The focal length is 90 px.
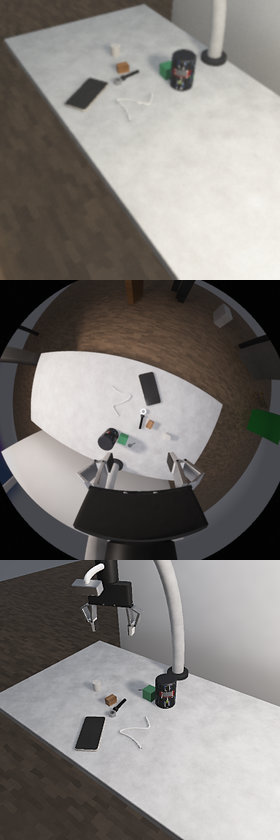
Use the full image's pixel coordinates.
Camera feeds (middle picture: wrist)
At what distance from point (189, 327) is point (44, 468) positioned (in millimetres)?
2274

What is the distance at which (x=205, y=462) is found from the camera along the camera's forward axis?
1.324 metres

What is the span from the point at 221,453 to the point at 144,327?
247.1 centimetres

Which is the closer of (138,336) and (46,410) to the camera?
(46,410)

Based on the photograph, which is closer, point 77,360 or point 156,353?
point 77,360

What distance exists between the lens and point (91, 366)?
1.297 ft

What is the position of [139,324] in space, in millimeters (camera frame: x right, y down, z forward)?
(-3, -1304, 822)

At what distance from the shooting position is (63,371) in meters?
0.393

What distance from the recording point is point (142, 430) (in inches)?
18.66

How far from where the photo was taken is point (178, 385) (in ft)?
1.372

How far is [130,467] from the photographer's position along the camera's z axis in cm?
53.4

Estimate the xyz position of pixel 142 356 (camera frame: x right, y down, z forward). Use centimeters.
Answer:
(3.3, -75.9, 95.5)

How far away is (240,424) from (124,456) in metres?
2.216

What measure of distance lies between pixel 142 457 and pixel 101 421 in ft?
0.994

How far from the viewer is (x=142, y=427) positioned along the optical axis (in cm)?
47.0

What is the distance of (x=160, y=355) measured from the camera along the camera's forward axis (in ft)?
3.114

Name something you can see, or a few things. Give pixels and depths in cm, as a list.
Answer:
- nut (143, 413): 43.9 cm
- cube (123, 439): 44.1 cm
- block (149, 424): 43.8 cm
- phone (149, 388): 41.7 cm
- can (108, 439): 36.8 cm
- key (130, 445): 49.0 cm
